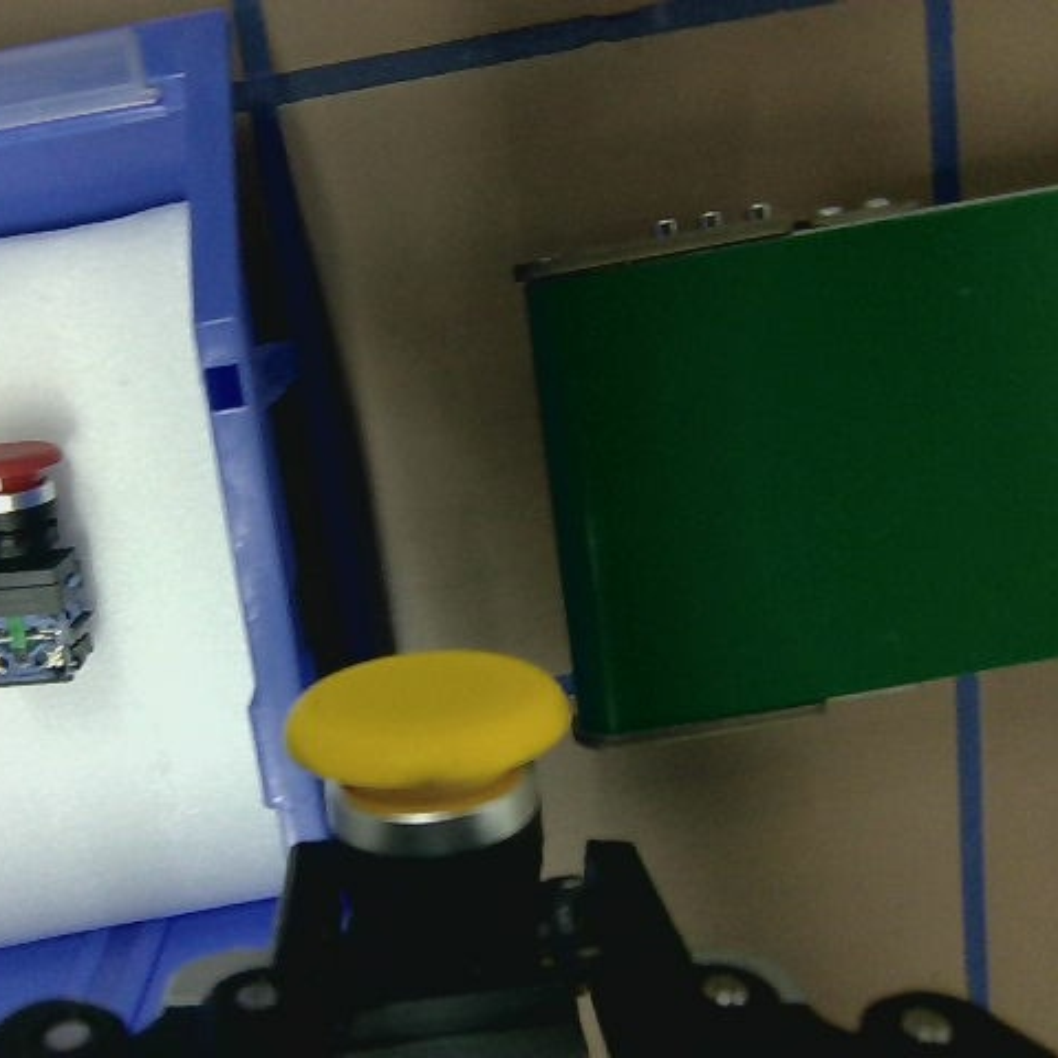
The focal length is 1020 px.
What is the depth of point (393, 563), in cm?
38.5
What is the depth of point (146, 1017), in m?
0.339
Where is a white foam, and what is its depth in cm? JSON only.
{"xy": [31, 814], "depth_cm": 37.9}
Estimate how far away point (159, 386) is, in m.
0.352
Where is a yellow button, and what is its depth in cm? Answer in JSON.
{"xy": [428, 726], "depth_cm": 14.9}
